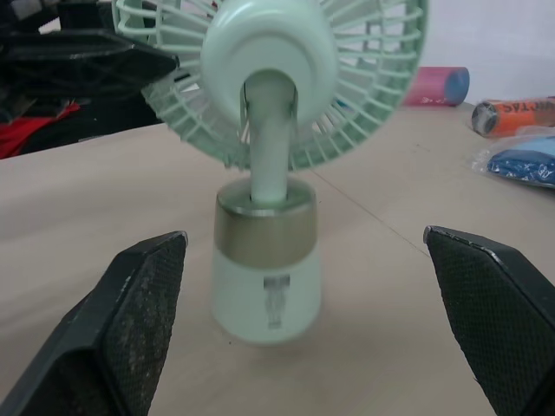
Q: Determine the distance from the point at column 269, row 87 to the point at column 445, row 164.
A. 0.718 meters
B. 2.630 meters
C. 1.374 meters
D. 0.375 meters
A: D
Q: Which is nearest the camera out of the point at column 160, row 246 and the point at column 445, row 164?
A. the point at column 160, row 246
B. the point at column 445, row 164
A: A
Q: camera to the point at column 280, row 118 distance pls
A. 0.159 meters
B. 0.076 meters
A: A
Q: Find the distance between the point at column 218, row 230 and the camera.
A. 0.045 meters
B. 0.021 meters
C. 0.208 meters
D. 0.097 meters
A: C
Q: How far does the point at column 280, row 118 sit from the point at column 482, row 319?
A. 0.179 meters
B. 0.116 meters
A: B
Q: the point at column 269, row 87 further from lens than the point at column 482, row 319
A. No
B. Yes
A: B
